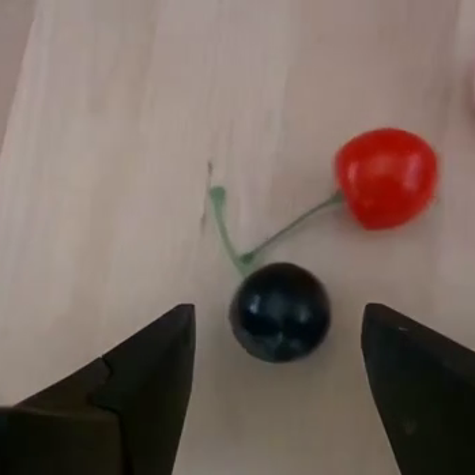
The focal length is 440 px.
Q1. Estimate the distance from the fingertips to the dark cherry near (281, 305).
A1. 0.7 cm

